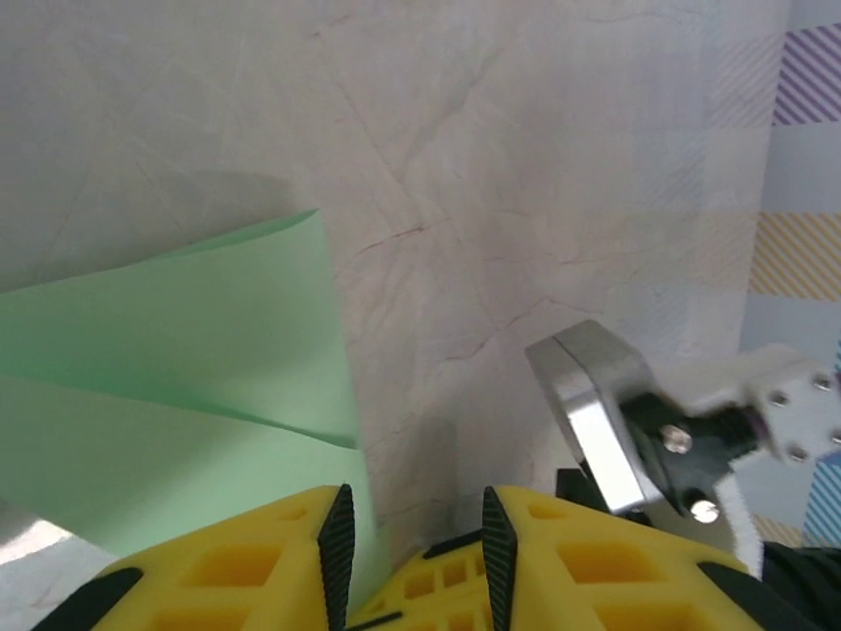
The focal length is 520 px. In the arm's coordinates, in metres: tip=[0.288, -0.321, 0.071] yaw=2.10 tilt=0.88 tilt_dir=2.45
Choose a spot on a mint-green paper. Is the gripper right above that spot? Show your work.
Mint-green paper: at (176, 393)
Where the gripper would land: (261, 438)
Gap right in the image ~ -0.019 m
Gap up in the image ~ 0.017 m
Image right, in the arm's axes = (cos(yaw), sin(yaw)) = (cos(2.10), sin(2.10)) = (-0.505, 0.863)
Image up, in the arm's axes = (-sin(yaw), cos(yaw)) = (-0.863, -0.505)
Move = gap right * image right + gap up * image up = -0.019 * (-0.505, 0.863) + 0.017 * (-0.863, -0.505) = (-0.005, -0.025) m
Target = tip + move = (0.288, -0.321) + (-0.005, -0.025) = (0.283, -0.346) m
Length of the move = sqrt((-0.005)**2 + (-0.025)**2) = 0.025 m
Lined up (within 0.02 m)? 0.025 >= 0.02, so no
